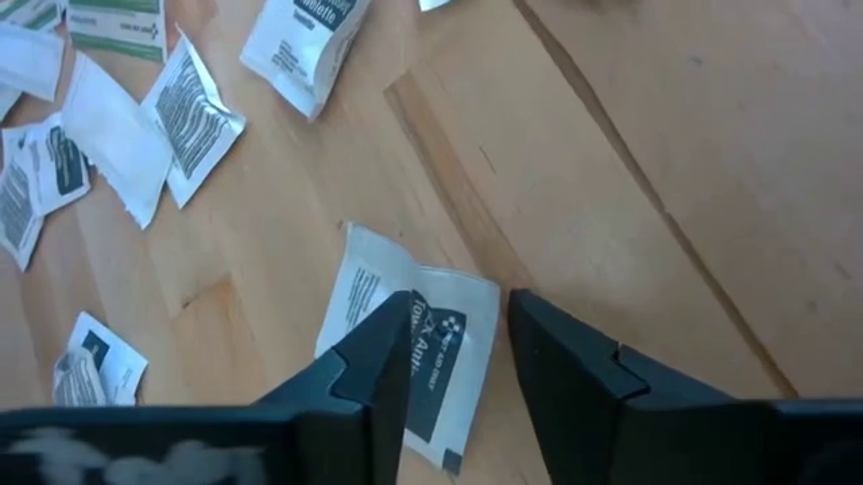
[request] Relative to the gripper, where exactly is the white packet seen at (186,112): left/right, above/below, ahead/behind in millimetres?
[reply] left: 108, up: 42, forward: 86
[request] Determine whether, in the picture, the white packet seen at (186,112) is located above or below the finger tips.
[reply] above
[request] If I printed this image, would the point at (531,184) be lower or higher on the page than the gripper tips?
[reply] higher
